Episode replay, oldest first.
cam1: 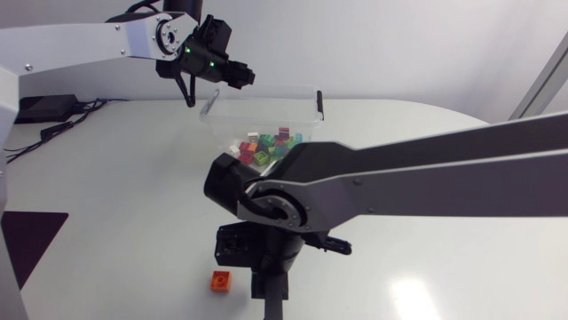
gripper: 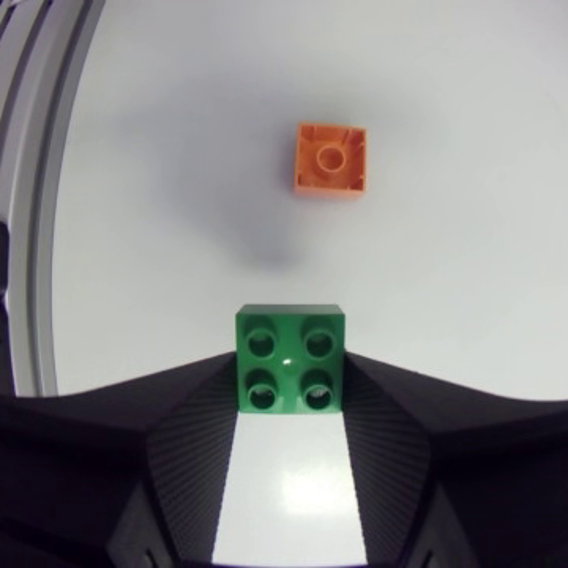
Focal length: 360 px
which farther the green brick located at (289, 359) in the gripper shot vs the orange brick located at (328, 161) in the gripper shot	the orange brick
